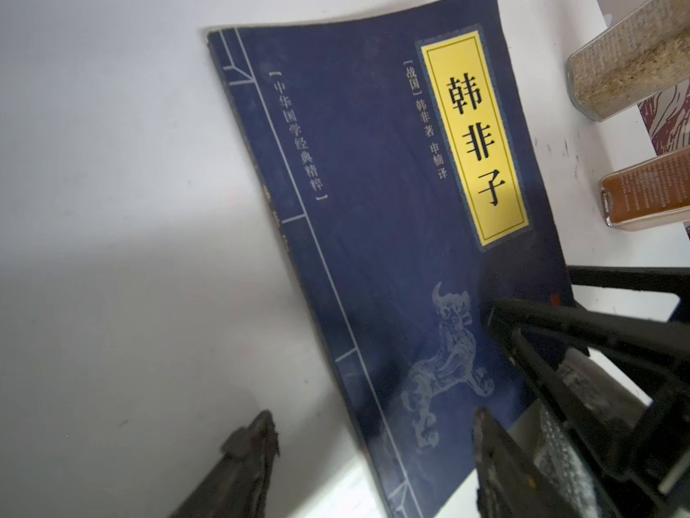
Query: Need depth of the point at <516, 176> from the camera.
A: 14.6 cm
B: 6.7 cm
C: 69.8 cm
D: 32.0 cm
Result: A
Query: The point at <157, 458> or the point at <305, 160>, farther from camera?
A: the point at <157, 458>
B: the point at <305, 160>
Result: B
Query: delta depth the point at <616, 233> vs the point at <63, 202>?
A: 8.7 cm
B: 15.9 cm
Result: B
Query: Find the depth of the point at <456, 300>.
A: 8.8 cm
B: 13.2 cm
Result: B
